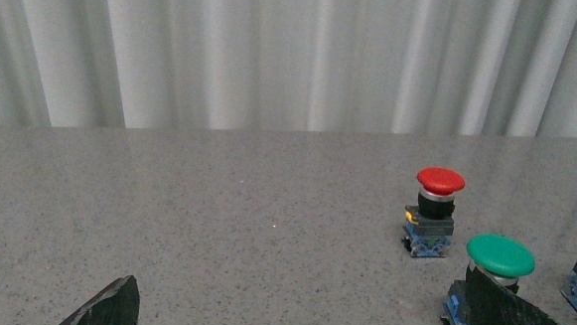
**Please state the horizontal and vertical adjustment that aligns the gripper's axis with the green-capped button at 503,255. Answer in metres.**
0.142 m right; 0.085 m down

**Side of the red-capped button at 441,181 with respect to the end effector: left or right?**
right

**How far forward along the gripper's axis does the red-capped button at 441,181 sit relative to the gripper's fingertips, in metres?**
0.215 m

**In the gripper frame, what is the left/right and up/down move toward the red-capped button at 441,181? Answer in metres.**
0.143 m right; 0.083 m down

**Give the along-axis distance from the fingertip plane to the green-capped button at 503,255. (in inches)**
4.6 in

